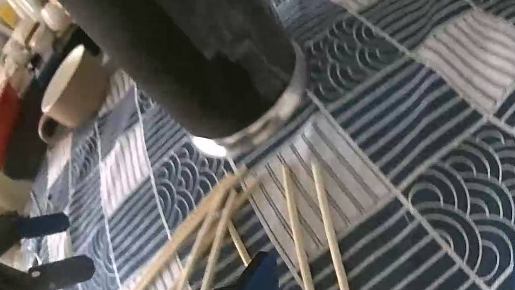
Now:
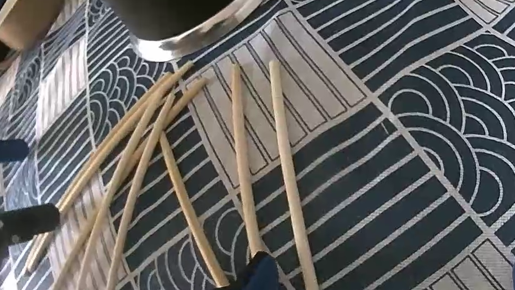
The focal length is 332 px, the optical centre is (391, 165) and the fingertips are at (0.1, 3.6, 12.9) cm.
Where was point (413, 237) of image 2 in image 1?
out of view
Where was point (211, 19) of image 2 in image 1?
[257, 121]
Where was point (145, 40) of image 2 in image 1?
[200, 137]
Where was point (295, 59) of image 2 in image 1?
[332, 159]
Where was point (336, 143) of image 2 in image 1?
[370, 231]
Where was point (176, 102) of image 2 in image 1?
[238, 196]
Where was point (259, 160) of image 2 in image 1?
[312, 244]
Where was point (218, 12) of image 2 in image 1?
[262, 115]
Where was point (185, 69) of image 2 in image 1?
[243, 170]
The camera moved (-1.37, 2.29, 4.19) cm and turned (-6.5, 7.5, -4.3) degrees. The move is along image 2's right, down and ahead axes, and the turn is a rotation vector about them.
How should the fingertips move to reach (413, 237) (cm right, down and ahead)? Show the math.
Same point in image 1: out of view, so can't triangulate
Depth by eye ≈ 12.5 cm
Right of the camera = (x - centre x) · depth / focal length = (413 - 391) · 12.5 / 332 = 0.8 cm
Down from the camera = (y - centre y) · depth / focal length = (237 - 165) · 12.5 / 332 = 2.7 cm
Offset = (right, down, depth) - fingertips = (0.8, 2.7, 12.5) - (0.1, 3.6, 12.9) = (0.7, -0.9, -0.4) cm
Between the fingers? maybe
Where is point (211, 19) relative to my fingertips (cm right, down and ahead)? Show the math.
Same point in image 1: (257, 121)
Lens distortion: too large to triangulate
Depth by eye ≈ 15.4 cm
Right of the camera ≈ -10.1 cm
Down from the camera ≈ -8.2 cm
Offset = (right, down, depth) - fingertips = (-10.1, -8.2, 15.4) - (0.1, 3.6, 12.9) = (-10.2, -11.8, 2.5) cm
Between the fingers? no
